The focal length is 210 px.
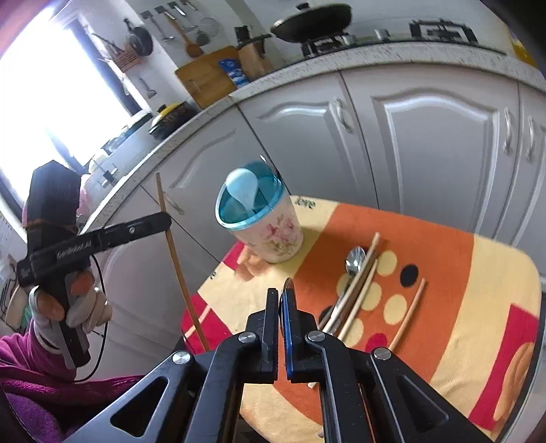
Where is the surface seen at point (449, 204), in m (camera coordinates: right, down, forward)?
(0.511, -0.109, 0.450)

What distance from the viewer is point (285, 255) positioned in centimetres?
35.6

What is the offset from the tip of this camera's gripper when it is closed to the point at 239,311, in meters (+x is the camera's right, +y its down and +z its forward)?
(-0.063, 0.084, 0.213)

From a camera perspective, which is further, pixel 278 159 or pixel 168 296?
pixel 278 159

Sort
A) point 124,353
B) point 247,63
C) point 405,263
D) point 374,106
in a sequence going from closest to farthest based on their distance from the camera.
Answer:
1. point 405,263
2. point 374,106
3. point 124,353
4. point 247,63

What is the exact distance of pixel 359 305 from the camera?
254 mm

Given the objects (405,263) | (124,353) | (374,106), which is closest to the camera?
(405,263)

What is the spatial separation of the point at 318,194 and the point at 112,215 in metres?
0.787

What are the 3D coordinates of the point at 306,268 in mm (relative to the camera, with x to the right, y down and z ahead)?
(52, 43, 336)

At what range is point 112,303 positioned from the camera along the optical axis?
1.811 feet

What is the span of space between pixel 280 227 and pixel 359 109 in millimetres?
401

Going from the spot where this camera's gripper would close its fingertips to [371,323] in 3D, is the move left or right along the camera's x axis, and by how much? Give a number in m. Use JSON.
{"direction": "right", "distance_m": 0.121}

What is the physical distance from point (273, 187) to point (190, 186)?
448 mm

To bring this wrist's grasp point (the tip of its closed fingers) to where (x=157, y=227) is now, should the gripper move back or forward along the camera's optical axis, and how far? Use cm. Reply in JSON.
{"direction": "forward", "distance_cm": 4.2}

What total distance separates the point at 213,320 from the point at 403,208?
25.58 inches

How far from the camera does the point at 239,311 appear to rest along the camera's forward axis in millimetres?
341

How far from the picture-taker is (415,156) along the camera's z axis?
0.430 metres

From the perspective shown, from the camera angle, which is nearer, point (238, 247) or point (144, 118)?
point (238, 247)

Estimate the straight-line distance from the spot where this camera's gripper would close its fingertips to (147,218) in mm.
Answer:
133

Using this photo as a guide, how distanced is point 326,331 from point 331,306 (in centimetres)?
3.8

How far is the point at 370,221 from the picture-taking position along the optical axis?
1.084 ft

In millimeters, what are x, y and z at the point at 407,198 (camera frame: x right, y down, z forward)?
(420, -137, 564)

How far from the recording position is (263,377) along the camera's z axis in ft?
0.219

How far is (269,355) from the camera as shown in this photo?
73mm

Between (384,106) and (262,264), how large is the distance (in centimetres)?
46.8

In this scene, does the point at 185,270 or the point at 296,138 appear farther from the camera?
the point at 185,270

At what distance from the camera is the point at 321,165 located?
711mm
